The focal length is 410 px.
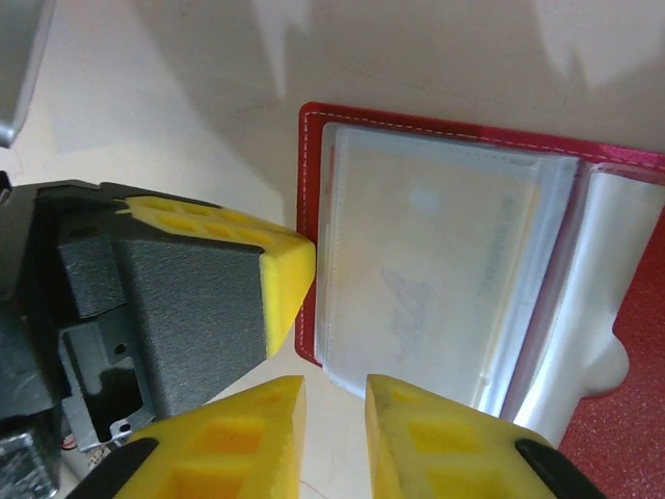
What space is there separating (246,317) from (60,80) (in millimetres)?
221

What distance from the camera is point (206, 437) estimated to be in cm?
7.0

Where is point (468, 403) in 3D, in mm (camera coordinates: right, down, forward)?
(41, 46, 122)

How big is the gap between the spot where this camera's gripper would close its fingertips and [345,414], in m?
0.092

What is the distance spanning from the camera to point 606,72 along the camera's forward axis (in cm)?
8.7

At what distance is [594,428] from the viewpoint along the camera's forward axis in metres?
0.105

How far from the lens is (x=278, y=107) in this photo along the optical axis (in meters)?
0.145

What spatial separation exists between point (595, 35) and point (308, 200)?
9.1 centimetres

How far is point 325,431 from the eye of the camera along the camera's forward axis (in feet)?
0.625

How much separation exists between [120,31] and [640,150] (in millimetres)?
210

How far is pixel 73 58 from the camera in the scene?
22.2 cm

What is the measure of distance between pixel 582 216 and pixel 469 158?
0.029 meters

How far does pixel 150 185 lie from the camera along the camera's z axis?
0.707ft

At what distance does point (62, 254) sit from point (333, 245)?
0.247 feet

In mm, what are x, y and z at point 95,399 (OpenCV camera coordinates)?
(-61, 39, 104)

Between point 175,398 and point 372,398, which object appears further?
point 175,398

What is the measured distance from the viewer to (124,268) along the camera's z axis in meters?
0.094

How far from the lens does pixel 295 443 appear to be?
7.5cm

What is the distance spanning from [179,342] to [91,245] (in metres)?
0.032

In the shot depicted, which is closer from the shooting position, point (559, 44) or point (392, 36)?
point (559, 44)

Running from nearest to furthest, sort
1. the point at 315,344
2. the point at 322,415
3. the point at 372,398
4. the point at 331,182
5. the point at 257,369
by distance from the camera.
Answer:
the point at 372,398 → the point at 331,182 → the point at 315,344 → the point at 322,415 → the point at 257,369

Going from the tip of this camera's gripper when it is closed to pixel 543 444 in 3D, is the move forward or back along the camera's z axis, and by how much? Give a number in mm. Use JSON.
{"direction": "back", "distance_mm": 32}

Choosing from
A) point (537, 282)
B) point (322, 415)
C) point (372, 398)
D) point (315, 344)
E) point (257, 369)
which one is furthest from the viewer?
point (257, 369)

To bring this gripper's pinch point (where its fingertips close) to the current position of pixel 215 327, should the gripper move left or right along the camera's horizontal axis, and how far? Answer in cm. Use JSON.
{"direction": "left", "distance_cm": 3.2}

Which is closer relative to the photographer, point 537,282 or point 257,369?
point 537,282

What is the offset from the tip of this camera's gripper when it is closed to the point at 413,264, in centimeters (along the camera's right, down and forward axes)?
(2.2, -2.9, 2.4)

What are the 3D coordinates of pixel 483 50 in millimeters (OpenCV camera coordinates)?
(38, -49, 100)
